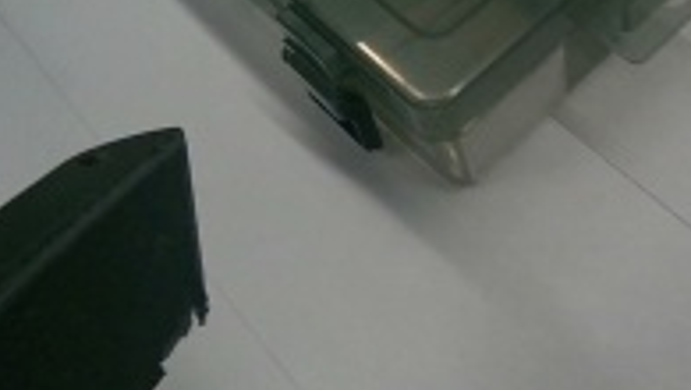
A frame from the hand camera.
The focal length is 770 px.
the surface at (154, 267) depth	88 millimeters
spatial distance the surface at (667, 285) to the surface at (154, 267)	128 millimeters
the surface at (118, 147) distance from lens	92 millimeters
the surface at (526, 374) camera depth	176 millimeters
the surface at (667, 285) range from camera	173 millimeters
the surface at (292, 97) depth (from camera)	226 millimeters
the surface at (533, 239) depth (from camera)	188 millimeters
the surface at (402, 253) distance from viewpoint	197 millimeters
